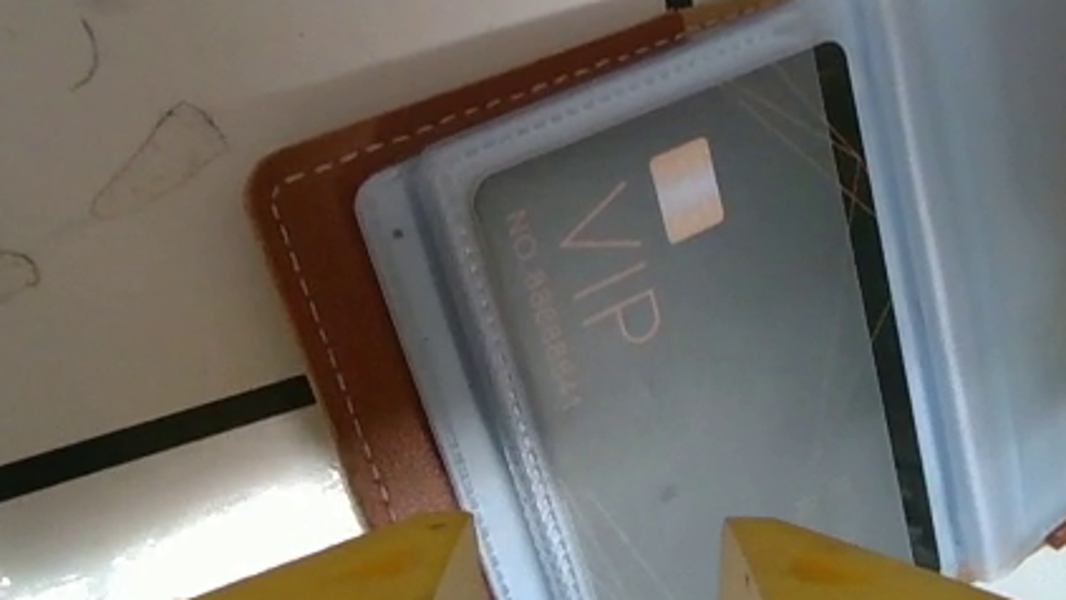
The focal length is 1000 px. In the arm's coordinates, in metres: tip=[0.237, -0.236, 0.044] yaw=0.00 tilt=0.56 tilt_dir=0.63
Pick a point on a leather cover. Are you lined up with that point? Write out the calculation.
Leather cover: pixel (301, 187)
Going straight down, the gripper lands at: (508, 473)
Offset right in the picture ≈ -0.021 m
Offset up in the picture ≈ 0.034 m
Picture right, in the arm's axes = (cos(yaw), sin(yaw)) = (cos(0.00), sin(0.00)) = (1.000, 0.000)
Picture up, in the arm's axes = (-sin(yaw), cos(yaw)) = (0.000, 1.000)
Move = offset right × picture right + offset up × picture up = -0.021 × (1.000, 0.000) + 0.034 × (0.000, 1.000) = (-0.021, 0.034) m
Goal = tip + move = (0.237, -0.236) + (-0.021, 0.034) = (0.216, -0.202) m
Length of the move = √((-0.021)² + 0.034²) = 0.040 m
Lined up (within 0.02 m)? 0.040 ≥ 0.02, so no
